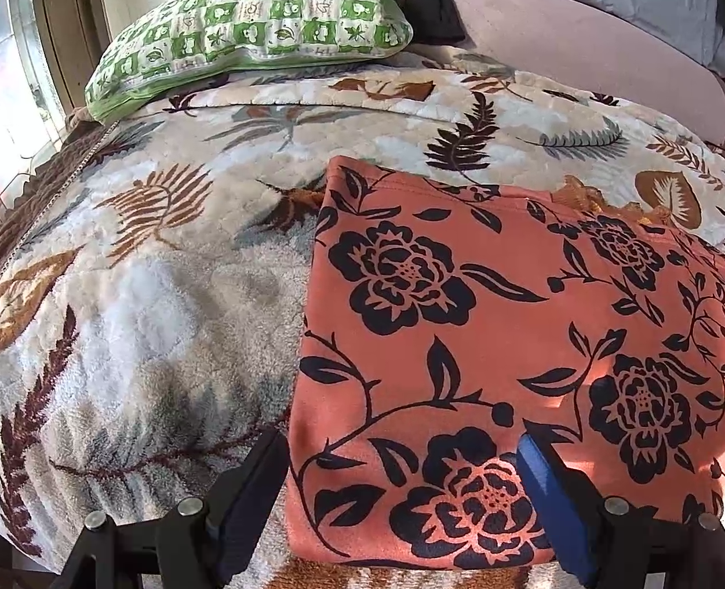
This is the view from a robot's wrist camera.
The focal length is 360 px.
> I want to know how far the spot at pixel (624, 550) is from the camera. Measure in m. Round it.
0.04 meters
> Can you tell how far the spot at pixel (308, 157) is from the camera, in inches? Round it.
12 inches
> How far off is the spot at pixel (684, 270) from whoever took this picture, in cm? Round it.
20 centimeters
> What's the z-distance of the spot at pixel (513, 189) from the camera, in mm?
263 millimeters
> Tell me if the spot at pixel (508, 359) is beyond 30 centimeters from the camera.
No
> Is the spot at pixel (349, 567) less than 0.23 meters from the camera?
Yes
